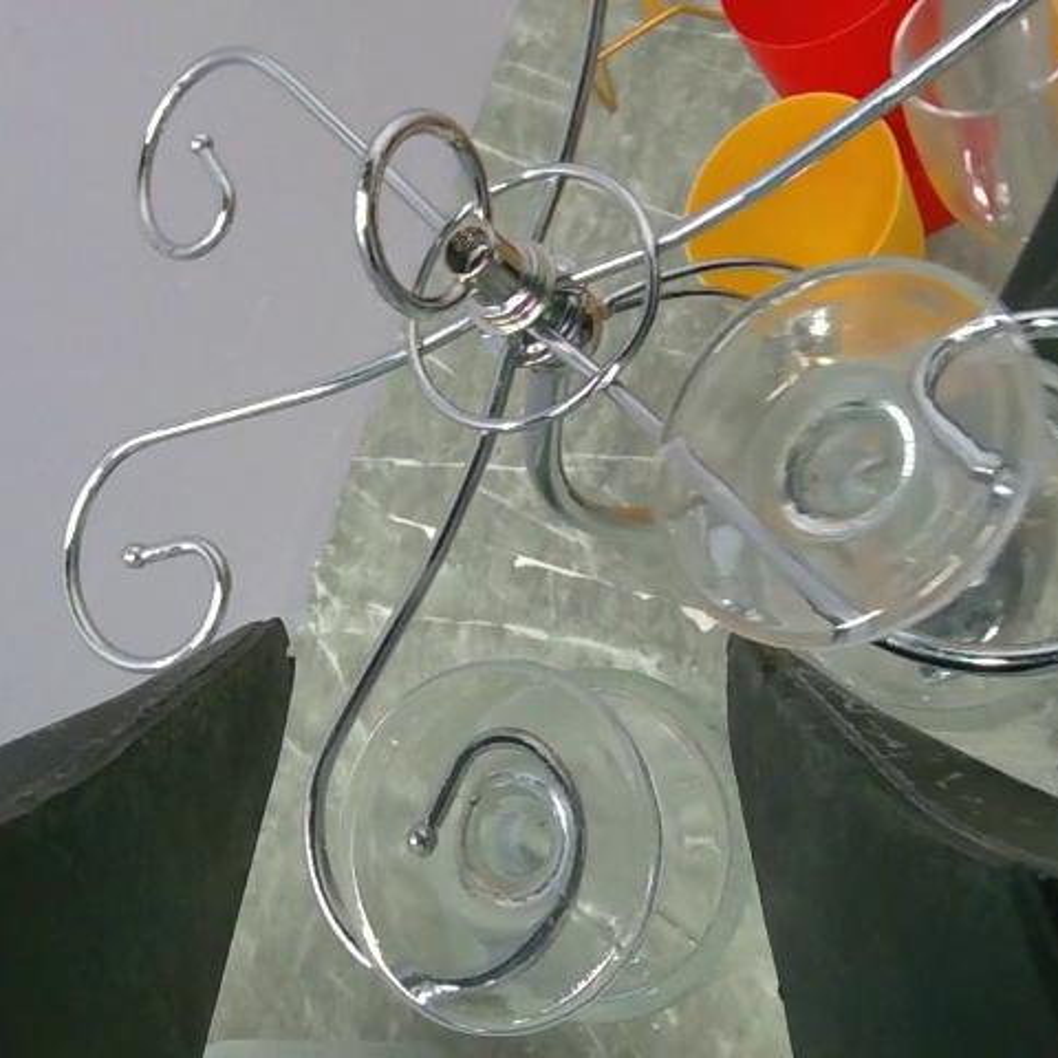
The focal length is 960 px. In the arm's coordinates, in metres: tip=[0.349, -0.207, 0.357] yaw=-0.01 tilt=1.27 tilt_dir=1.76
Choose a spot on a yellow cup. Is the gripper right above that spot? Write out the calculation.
Yellow cup: at (838, 214)
Where the gripper would land: (939, 782)
Error right in the picture ≈ 0.009 m, after correcting for the viewing angle (in raw pixels, the point is left of the landing spot)
Error up in the picture ≈ 0.221 m
Picture right, in the arm's axes = (cos(yaw), sin(yaw)) = (cos(-0.01), sin(-0.01)) = (1.000, -0.010)
Picture up, in the arm's axes = (-sin(yaw), cos(yaw)) = (0.010, 1.000)
Move = error right × picture right + error up × picture up = 0.009 × (1.000, -0.010) + 0.221 × (0.010, 1.000) = (0.011, 0.221) m
Goal = tip + move = (0.349, -0.207) + (0.011, 0.221) = (0.360, 0.014) m
Distance to move = √(0.011² + 0.221²) = 0.221 m
Lined up (within 0.02 m)? 0.221 ≥ 0.02, so no
